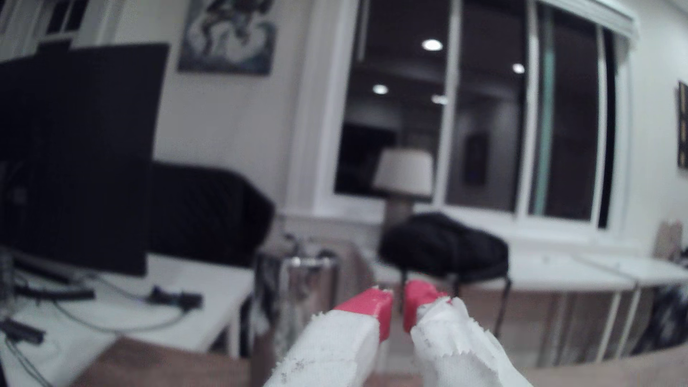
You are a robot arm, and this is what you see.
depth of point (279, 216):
165 cm
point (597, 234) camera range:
181 cm
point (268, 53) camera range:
162 cm
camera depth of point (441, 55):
174 cm
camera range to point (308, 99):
163 cm
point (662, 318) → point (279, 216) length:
160 cm
